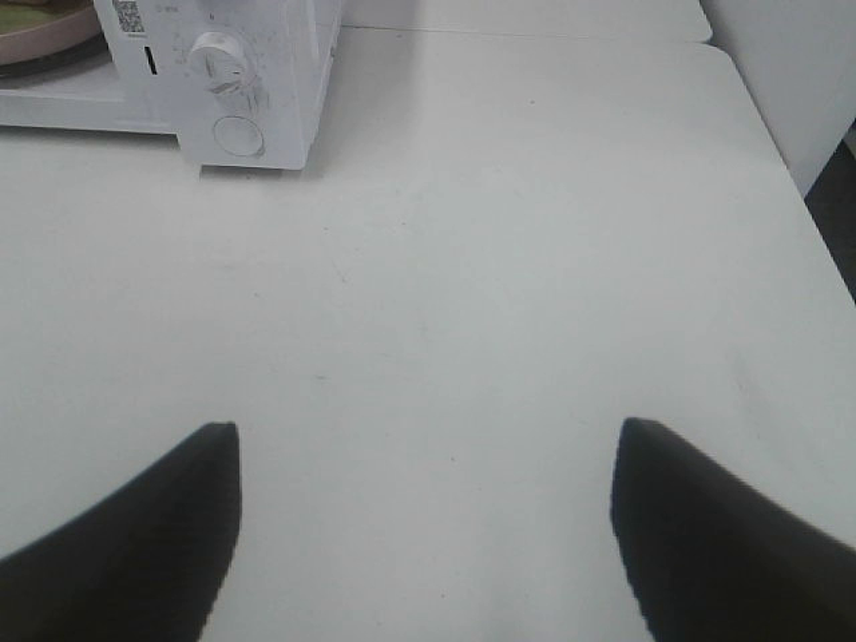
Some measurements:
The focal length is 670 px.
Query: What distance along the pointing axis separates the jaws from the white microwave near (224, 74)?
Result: 36.0 cm
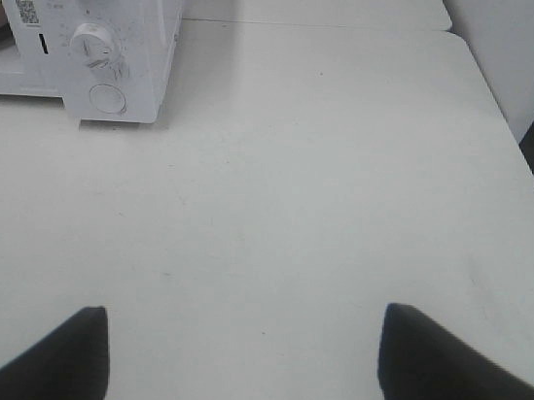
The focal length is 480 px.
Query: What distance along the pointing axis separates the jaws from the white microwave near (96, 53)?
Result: 36.0 cm
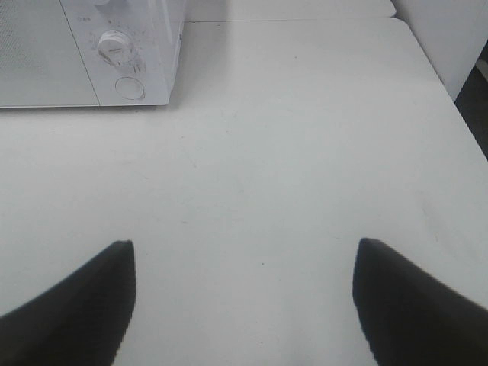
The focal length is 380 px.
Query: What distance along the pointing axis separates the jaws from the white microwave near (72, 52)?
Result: 37.6 cm
